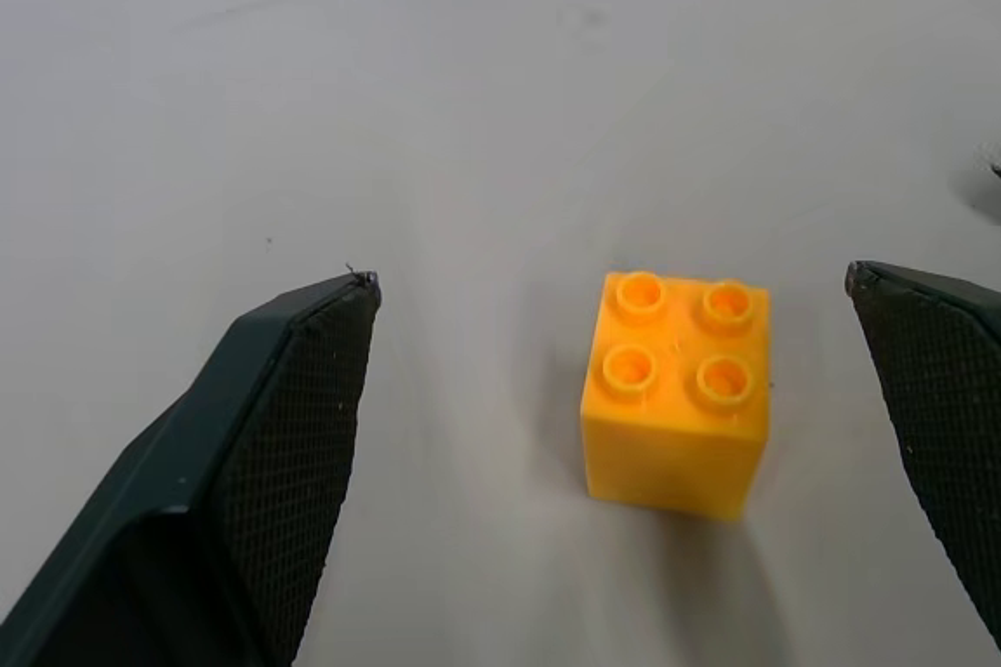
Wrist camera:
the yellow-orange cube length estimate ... 4.6 cm.
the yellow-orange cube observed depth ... 12.0 cm.
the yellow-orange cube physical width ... 3.2 cm.
